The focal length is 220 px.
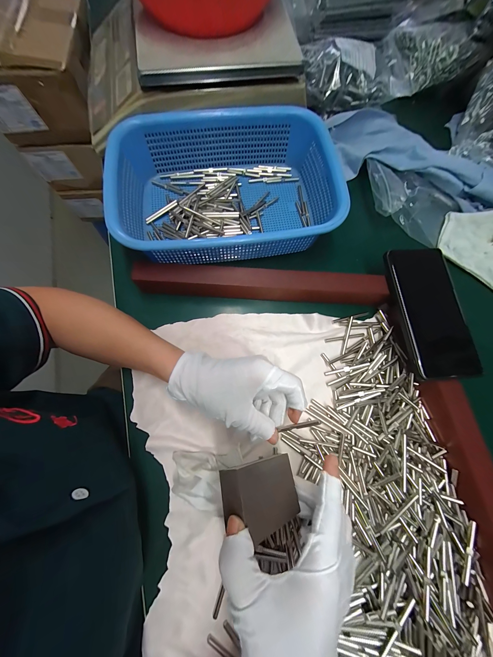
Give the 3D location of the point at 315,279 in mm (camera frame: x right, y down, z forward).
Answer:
(86, -61, 269)

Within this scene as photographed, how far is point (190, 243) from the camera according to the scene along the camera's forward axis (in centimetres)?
23.8

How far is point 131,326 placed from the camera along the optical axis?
9.30 inches

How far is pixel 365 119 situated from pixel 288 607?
0.58 m

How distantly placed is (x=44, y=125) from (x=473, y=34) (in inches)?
31.04

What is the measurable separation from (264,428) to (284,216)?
301 millimetres

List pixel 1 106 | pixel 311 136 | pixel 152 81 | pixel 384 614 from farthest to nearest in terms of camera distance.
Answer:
pixel 1 106 → pixel 311 136 → pixel 152 81 → pixel 384 614

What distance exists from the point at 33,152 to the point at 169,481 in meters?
0.72

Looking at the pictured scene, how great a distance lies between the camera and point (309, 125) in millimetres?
296

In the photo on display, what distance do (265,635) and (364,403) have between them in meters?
0.20

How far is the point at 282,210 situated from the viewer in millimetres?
338

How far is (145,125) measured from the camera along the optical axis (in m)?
0.28

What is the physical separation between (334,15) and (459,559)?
2.421 ft

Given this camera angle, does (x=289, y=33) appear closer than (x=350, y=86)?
Yes

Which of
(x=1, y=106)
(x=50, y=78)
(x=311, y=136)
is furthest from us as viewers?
(x=1, y=106)

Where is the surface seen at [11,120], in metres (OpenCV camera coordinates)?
(-0.454, -0.401, 0.418)

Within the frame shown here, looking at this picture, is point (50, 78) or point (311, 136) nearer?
point (311, 136)

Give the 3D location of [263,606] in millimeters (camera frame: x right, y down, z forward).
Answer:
(10, 172, 134)

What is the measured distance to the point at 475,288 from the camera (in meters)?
0.32

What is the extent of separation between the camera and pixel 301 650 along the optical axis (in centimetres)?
12.5

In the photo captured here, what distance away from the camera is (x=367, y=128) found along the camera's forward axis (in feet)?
1.20

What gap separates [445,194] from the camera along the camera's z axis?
1.132ft

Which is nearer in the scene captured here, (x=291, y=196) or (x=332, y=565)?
(x=332, y=565)
